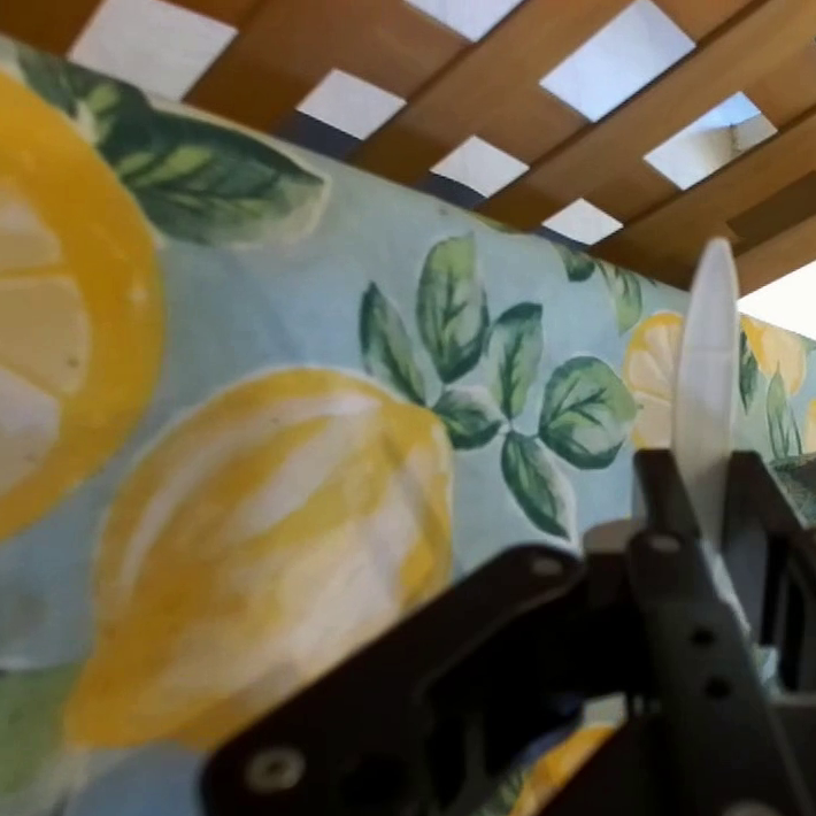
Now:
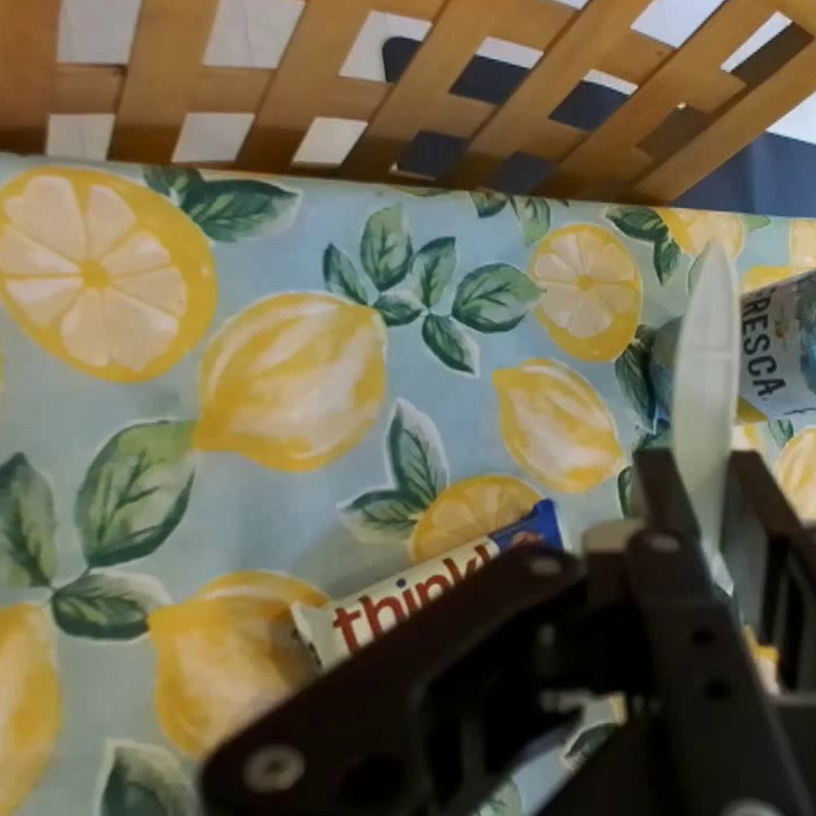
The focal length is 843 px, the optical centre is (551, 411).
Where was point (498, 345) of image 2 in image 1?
[594, 490]
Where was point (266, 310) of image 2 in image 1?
[259, 400]
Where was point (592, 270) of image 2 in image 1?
hidden
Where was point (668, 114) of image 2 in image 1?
[789, 182]
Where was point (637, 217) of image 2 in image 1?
hidden
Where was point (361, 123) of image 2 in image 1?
[396, 99]
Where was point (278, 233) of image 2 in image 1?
[289, 245]
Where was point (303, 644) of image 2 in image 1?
out of view
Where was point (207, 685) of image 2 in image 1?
out of view
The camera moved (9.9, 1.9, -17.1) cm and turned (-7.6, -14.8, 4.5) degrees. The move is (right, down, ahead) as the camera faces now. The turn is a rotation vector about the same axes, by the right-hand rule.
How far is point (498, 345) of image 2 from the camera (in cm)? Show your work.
Match in image 1: (594, 490)
Lens distortion: small
Corrected for the turn = (594, 490) rotated by (7.6, 14.8, -4.5) degrees = (822, 366)
Parallax in x = 822 - 498 = 324 px
Pixels from centre = 822 - 551 = 271 px
Depth = (focal length * move right - pixels from centre * move ahead) / parallax = (843 * 9.9 - 271 * (-17.1)) / 324 = (8345.7 - (-4634.1)) / 324 = 12979.8 / 324 = 40.1 cm
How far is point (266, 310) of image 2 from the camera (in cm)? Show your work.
Match in image 1: (259, 400)
Lens distortion: small
Corrected for the turn = (259, 400) rotated by (7.6, 14.8, -4.5) degrees = (482, 304)
Parallax in x = 482 - 266 = 216 px
Pixels from centre = 482 - 551 = -69 px
Depth = (focal length * move right - pixels from centre * move ahead) / parallax = (843 * 9.9 - (-69) * (-17.1)) / 216 = (8345.7 - 1179.9) / 216 = 7165.8 / 216 = 33.2 cm
